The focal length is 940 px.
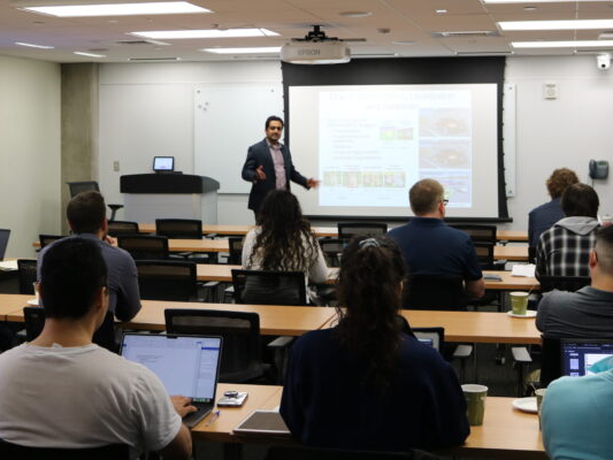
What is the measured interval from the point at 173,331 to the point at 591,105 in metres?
9.25

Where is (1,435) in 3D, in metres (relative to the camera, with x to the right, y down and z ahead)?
(-0.86, 0.58, 2.67)

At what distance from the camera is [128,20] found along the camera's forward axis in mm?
8657

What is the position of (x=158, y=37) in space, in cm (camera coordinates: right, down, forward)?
(-163, -211, 1032)

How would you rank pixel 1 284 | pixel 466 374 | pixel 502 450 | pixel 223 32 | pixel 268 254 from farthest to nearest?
1. pixel 1 284
2. pixel 223 32
3. pixel 466 374
4. pixel 268 254
5. pixel 502 450

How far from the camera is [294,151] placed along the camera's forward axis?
43.5 feet

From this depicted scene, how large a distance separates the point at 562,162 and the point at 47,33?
6.85 meters

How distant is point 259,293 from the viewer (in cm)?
583

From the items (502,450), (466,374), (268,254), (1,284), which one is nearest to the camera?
(502,450)

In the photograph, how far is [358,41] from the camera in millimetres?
10795

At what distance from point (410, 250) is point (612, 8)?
3.47m

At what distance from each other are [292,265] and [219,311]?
1.36 meters

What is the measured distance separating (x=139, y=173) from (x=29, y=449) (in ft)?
38.6

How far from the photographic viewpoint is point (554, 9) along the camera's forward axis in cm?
808

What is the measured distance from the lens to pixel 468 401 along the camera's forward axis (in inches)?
127

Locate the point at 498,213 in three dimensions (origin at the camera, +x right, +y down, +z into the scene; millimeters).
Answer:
(2587, -225, 12720)

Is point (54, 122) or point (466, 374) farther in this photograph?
point (54, 122)

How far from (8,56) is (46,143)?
152 cm

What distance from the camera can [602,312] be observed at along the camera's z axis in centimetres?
382

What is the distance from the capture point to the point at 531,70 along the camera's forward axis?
1259cm

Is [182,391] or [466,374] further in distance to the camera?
[466,374]

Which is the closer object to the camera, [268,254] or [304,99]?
[268,254]

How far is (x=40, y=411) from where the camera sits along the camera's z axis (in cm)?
262
